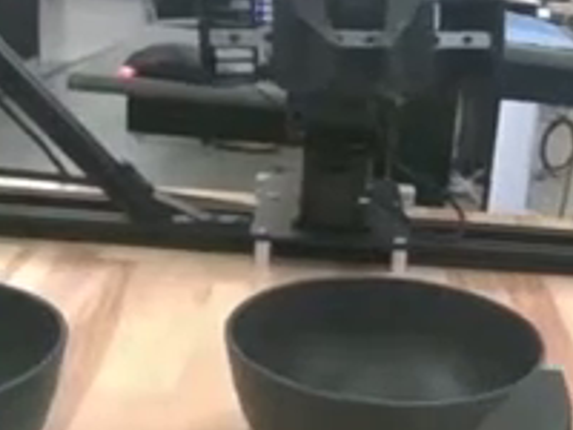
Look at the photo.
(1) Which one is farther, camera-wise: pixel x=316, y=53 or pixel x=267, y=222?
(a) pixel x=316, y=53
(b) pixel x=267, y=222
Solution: (b) pixel x=267, y=222
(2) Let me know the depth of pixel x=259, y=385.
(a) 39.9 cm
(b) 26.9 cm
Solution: (a) 39.9 cm
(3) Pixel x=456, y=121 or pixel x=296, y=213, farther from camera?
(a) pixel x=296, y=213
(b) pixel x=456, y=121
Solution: (b) pixel x=456, y=121
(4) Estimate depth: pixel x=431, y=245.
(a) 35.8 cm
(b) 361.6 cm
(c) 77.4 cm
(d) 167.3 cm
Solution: (c) 77.4 cm
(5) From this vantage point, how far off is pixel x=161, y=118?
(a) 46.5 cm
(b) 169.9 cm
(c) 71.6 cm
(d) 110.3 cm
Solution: (d) 110.3 cm
